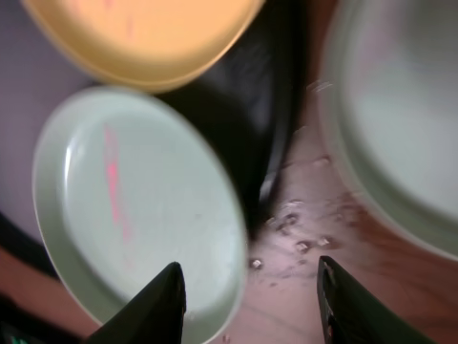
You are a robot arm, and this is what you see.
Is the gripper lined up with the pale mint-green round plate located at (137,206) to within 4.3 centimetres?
nope
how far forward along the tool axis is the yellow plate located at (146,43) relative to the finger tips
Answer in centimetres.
13.2
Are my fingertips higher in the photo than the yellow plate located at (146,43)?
nope
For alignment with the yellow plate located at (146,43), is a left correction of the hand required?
yep
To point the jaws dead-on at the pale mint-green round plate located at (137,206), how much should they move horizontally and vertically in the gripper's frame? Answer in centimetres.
left 8.2 / down 5.4
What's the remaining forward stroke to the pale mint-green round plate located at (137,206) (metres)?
0.135
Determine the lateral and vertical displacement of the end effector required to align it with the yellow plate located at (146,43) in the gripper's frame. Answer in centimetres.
left 6.0 / up 6.4
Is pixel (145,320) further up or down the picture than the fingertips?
down
